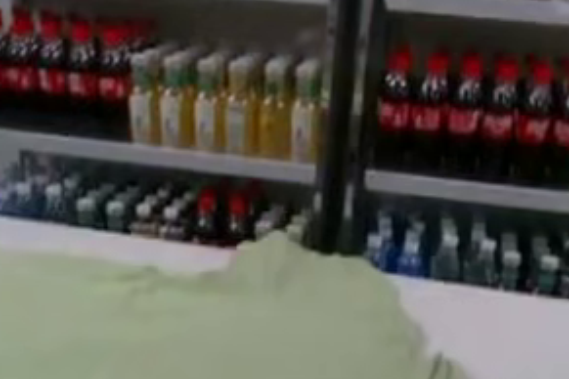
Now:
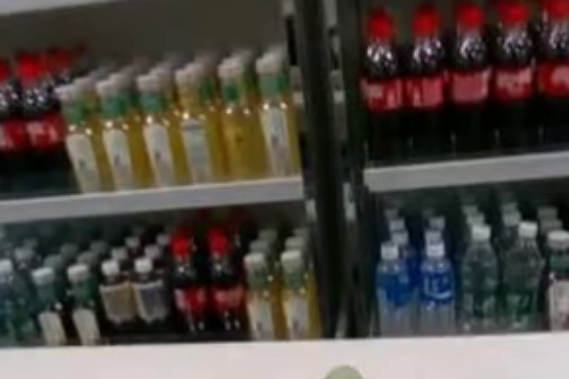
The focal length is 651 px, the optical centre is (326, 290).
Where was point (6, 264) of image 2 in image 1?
[56, 189]
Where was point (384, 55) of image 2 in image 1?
[399, 82]
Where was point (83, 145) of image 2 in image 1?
[142, 104]
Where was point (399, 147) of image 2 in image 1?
[398, 158]
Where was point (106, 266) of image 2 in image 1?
[140, 207]
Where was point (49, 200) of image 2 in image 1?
[105, 143]
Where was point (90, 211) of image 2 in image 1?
[135, 160]
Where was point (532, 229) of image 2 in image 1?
[492, 246]
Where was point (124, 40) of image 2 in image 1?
[188, 23]
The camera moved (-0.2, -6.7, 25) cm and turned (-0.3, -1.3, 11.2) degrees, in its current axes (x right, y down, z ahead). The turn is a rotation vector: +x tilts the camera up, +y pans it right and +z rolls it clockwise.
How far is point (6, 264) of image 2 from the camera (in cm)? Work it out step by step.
Same point in image 1: (56, 189)
Lens distortion: small
With the camera's turn undone = (56, 189) rotated by (0.3, 1.3, -11.2) degrees = (58, 239)
Shift in x = 58 − 6 = 52 px
Pixels from centre = 58 − 326 = -268 px
Depth = (focal length × move right − pixels from centre × move ahead) / shift = (651 × (-0.2) − (-268) × 25) / 52 = (-130.2 − (-6700)) / 52 = 6569.8 / 52 = 126.3 cm
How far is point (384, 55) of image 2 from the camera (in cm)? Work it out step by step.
Same point in image 1: (399, 82)
Lens distortion: small
With the camera's turn undone = (399, 82) rotated by (0.3, 1.3, -11.2) degrees = (372, 66)
Shift in x = 372 − 384 = -12 px
Pixels from centre = 372 − 326 = 46 px
Depth = (focal length × move right − pixels from centre × move ahead) / shift = (651 × (-0.2) − 46 × 25) / (-12) = (-130.2 − 1150) / (-12) = -1280.2 / (-12) = 106.7 cm
